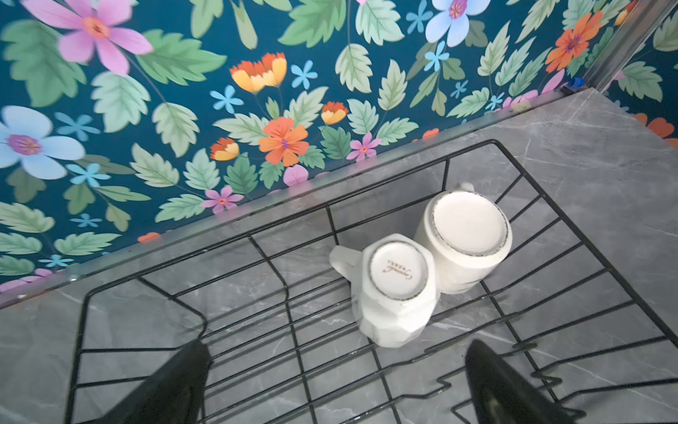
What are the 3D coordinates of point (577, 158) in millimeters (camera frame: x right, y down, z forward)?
(373, -79, 405)

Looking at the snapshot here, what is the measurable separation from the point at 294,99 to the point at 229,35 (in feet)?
0.31

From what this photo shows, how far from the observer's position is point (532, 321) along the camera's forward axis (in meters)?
0.31

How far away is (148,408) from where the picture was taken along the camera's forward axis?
2.71 inches

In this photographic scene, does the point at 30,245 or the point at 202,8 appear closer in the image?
the point at 202,8

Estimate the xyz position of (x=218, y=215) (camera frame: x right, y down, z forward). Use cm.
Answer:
(-18.9, 0.5, 41.4)

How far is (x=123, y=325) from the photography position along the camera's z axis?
1.132 feet

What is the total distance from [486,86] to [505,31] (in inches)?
3.09

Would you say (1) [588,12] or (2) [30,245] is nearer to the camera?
(2) [30,245]

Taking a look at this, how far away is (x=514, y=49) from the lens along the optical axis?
15.34 inches

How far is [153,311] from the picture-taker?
350 mm

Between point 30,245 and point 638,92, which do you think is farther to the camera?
point 638,92

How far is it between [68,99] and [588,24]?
691 millimetres

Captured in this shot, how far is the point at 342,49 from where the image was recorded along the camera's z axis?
303mm

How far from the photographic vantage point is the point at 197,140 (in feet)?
1.07

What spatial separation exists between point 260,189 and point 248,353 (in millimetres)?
219

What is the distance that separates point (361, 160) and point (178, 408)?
399 mm

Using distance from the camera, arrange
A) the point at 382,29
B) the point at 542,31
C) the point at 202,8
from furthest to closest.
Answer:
the point at 542,31 → the point at 382,29 → the point at 202,8

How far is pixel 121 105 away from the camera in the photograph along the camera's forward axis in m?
0.27

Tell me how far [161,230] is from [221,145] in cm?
18.1

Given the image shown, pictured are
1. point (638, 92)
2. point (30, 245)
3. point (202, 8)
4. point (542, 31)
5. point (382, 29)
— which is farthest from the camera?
point (638, 92)

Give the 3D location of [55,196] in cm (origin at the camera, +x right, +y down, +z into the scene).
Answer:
(-33.9, -1.8, 31.5)

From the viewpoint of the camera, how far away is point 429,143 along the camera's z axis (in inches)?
17.60
